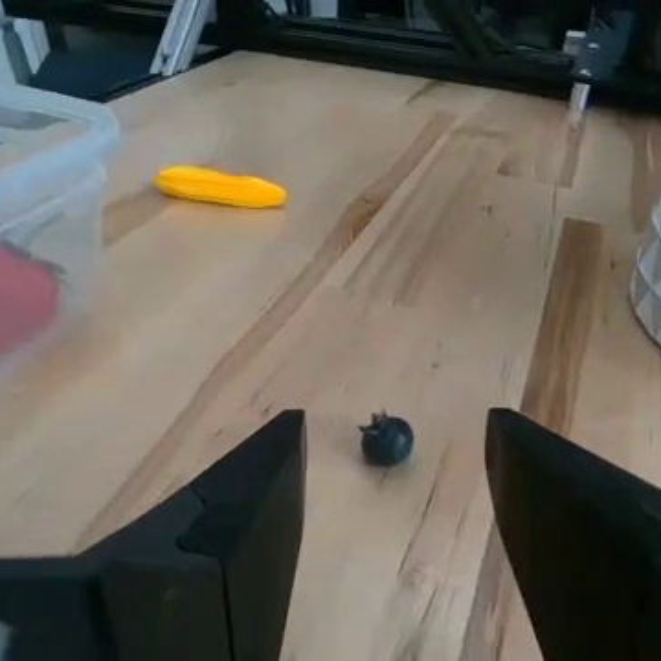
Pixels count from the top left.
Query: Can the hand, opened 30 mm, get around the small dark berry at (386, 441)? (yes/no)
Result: yes
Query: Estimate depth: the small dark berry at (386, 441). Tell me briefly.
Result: The small dark berry at (386, 441) appears at a camera distance of 16.7 cm.
